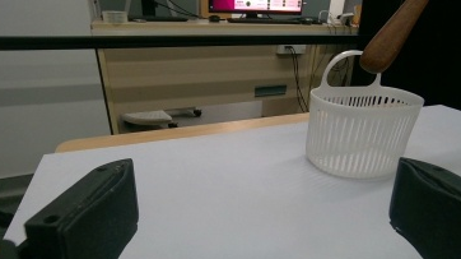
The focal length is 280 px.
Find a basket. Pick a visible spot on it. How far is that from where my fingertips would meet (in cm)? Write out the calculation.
Where the fingertips would meet: pixel (256, 171), depth ≈ 11.4 cm
Basket: pixel (363, 118), depth ≈ 30.2 cm
Ahead = object depth − fingertip depth = 30.2 − 11.4 = 18.8 cm
Right of the fingertips ≈ 13.3 cm
Down from the fingertips ≈ -4.6 cm
Distance = √(ahead² + right² + down²) = √(18.8² + 13.3² + (-4.6)²) = 23.5 cm
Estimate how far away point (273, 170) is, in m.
0.360
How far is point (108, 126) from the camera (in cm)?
135.8
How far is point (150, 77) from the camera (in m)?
1.365
